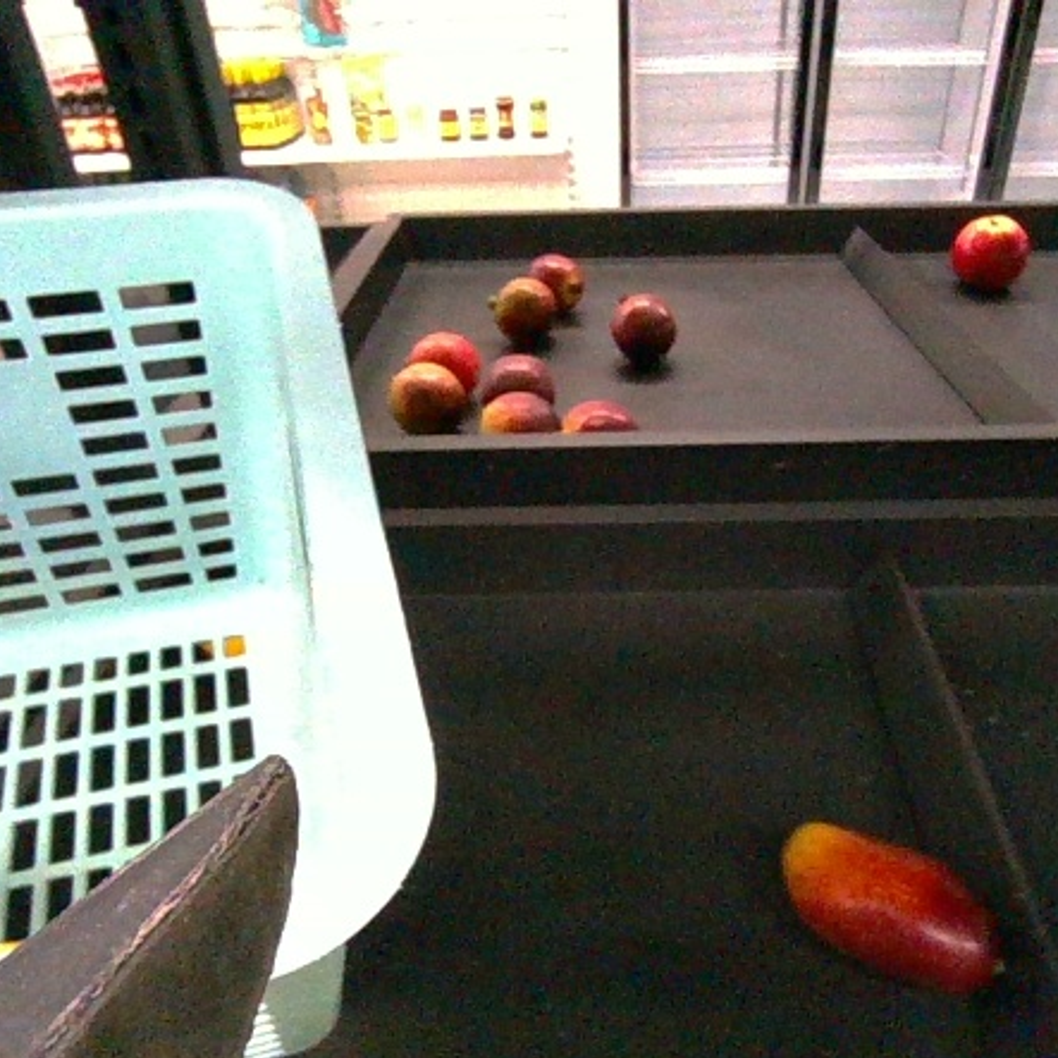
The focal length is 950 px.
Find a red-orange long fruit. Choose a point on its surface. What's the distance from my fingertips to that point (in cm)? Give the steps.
Where the fingertips would meet: pixel (684, 798), depth ~ 10.0 cm
Red-orange long fruit: pixel (887, 903), depth ~ 48.5 cm
Ahead = object depth - fingertip depth = 48.5 - 10.0 = 38.5 cm
Right of the fingertips ~ 13.4 cm
Down from the fingertips ~ 14.1 cm
Total distance = sqrt(ahead**2 + right**2 + down**2) = sqrt(38.5**2 + 13.4**2 + 14.1**2) = 43.1 cm
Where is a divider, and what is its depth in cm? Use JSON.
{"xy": [932, 739], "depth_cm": 58.1}
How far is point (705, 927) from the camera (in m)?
0.53
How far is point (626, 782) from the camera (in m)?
0.60
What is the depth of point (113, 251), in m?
0.33
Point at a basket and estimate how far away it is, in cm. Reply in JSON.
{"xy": [87, 600], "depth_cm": 42.5}
